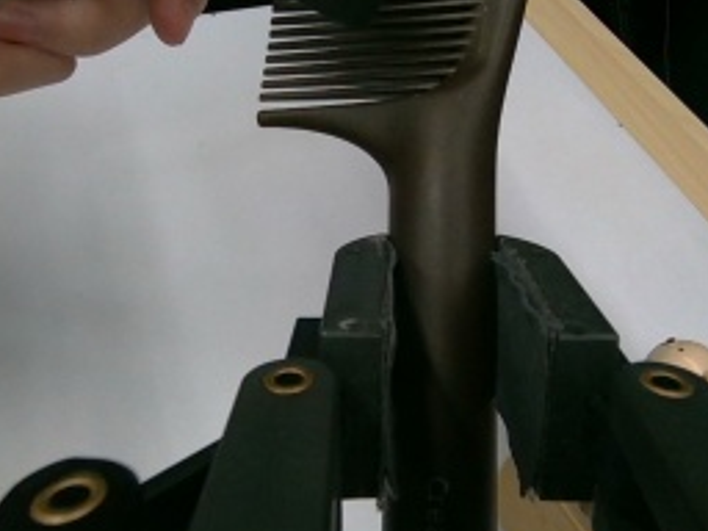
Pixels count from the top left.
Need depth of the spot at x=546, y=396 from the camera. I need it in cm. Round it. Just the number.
7
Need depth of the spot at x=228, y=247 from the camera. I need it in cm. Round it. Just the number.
34
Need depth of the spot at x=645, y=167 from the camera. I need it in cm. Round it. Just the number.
40
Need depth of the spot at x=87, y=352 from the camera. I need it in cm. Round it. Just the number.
30
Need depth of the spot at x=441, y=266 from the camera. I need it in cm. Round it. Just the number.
9
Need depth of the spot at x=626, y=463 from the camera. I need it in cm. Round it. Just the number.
6
